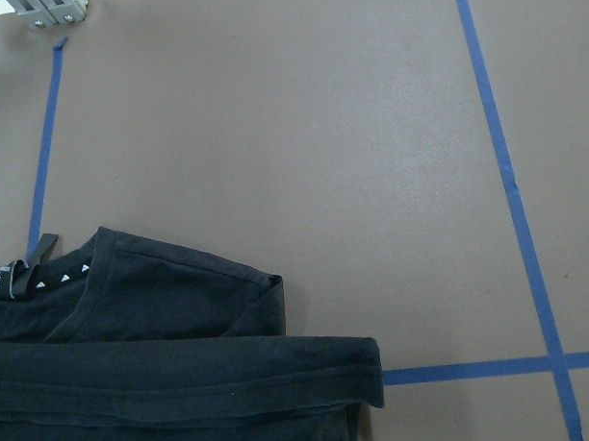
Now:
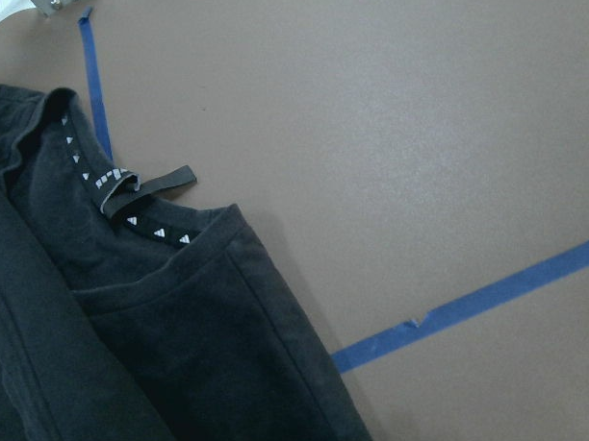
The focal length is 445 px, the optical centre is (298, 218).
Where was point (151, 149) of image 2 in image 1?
[71, 198]
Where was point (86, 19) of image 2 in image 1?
[60, 48]
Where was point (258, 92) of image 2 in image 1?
[157, 180]
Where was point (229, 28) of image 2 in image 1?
[160, 108]
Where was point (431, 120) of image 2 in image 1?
[254, 255]
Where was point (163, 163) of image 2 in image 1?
[75, 214]
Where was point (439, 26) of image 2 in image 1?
[296, 176]
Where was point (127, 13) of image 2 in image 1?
[92, 56]
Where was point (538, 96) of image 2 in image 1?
[324, 265]
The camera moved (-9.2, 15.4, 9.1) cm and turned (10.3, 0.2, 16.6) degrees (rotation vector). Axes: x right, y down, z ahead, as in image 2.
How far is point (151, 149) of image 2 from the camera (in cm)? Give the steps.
In image 1: (71, 198)
Lens distortion: small
Without the rotation = (71, 198) rotated by (-10.3, -0.2, -16.6) degrees = (80, 345)
Disparity in y = 345 - 149 = 196 px
Pixels from centre = 345 - 218 = 127 px
Depth = (focal length · move down - pixels from centre · move ahead) / disparity = (445 · 15.4 - 127 · 9.1) / 196 = (6853 - 1155.7) / 196 = 5697.3 / 196 = 29.1 cm
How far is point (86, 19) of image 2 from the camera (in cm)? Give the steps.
In image 1: (60, 48)
Lens distortion: small
Without the rotation = (60, 48) rotated by (-10.3, -0.2, -16.6) degrees = (41, 204)
Disparity in y = 204 - 19 = 185 px
Pixels from centre = 204 - 218 = -14 px
Depth = (focal length · move down - pixels from centre · move ahead) / disparity = (445 · 15.4 - (-14) · 9.1) / 185 = (6853 - (-127.4)) / 185 = 6980.4 / 185 = 37.7 cm
